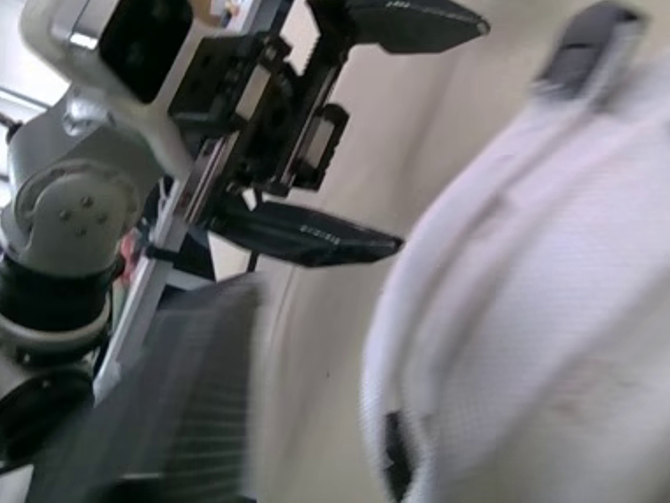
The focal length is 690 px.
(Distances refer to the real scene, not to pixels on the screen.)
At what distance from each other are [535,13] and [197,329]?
216mm

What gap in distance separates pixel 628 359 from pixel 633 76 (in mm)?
55

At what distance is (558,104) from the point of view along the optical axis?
109mm

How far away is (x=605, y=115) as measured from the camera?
10.4 centimetres

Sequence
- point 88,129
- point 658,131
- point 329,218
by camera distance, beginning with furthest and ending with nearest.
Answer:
point 88,129 > point 329,218 > point 658,131

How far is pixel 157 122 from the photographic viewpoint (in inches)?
10.10

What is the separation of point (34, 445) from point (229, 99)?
23.8 centimetres

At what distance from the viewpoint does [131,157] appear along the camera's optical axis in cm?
31.7

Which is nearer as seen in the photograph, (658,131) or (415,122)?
(658,131)

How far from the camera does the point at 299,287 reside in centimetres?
38.8

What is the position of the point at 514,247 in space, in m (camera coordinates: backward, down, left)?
(-0.098, -0.001, -0.026)

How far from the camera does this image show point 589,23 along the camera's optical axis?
118 millimetres

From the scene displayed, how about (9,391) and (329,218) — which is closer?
(329,218)

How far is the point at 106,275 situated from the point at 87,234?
4.5 cm

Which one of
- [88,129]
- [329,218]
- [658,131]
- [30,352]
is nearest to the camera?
[658,131]

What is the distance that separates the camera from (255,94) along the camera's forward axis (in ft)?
0.818

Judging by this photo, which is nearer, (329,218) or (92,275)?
(329,218)

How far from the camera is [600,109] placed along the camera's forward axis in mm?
105

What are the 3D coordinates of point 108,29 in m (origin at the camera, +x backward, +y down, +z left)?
(-0.224, -0.072, 0.073)

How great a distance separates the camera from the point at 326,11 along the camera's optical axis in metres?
0.260

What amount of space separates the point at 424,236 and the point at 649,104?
4.0 cm

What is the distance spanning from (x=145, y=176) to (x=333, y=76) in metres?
0.110

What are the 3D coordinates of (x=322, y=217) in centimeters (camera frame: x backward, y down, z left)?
(-23.8, -1.2, 0.4)
